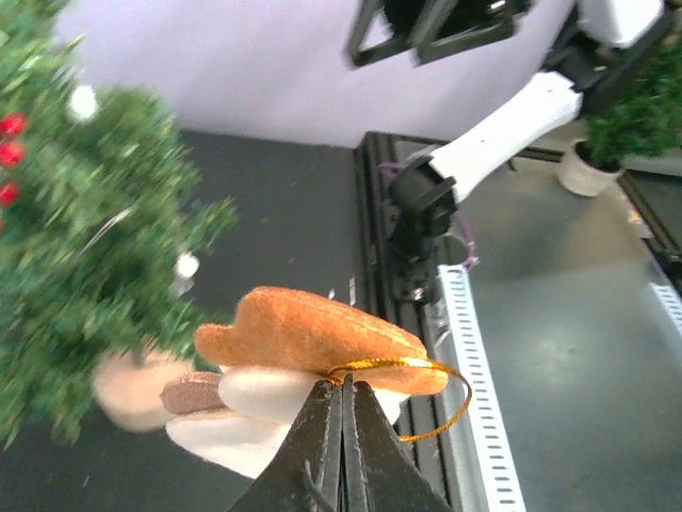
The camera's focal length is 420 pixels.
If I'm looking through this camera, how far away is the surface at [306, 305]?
0.095 m

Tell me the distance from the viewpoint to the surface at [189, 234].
0.359 m

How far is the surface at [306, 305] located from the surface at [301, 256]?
0.516 m

